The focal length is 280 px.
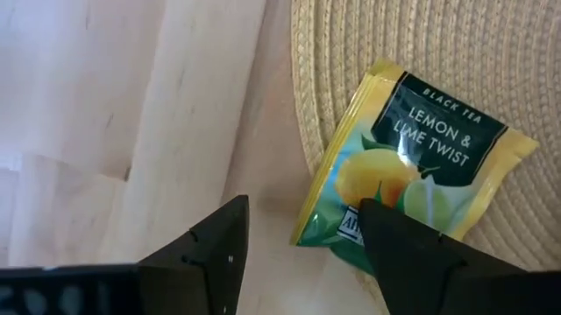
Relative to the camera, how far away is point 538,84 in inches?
3.89

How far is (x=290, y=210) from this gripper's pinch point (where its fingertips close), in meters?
0.007

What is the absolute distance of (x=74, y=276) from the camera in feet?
0.116

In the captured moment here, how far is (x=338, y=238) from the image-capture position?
10.4 cm

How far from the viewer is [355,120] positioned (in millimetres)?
99

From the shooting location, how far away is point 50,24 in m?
0.100

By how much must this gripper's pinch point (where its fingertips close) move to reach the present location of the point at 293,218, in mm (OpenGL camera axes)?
(-6, -3, 0)

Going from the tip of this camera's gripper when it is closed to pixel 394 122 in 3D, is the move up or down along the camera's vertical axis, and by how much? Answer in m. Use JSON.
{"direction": "up", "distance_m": 0.032}

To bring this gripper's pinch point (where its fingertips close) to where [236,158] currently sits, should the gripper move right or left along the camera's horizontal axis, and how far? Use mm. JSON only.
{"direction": "left", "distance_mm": 28}

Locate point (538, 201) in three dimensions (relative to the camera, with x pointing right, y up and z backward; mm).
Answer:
(97, -16, -107)

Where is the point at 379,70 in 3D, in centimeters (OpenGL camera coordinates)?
(3.3, 3.1, -9.6)

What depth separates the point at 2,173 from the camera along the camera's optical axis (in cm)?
11.1

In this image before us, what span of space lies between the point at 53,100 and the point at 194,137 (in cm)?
5.5

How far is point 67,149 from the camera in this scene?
109mm

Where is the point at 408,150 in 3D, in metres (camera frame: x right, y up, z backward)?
(0.043, 0.004, -0.098)

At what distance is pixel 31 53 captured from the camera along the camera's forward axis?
0.102 meters

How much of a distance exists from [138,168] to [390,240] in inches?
3.68

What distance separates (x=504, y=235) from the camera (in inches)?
4.30

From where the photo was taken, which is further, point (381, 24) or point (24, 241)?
point (24, 241)

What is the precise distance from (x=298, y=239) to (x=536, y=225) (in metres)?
0.092

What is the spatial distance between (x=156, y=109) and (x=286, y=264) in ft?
0.257
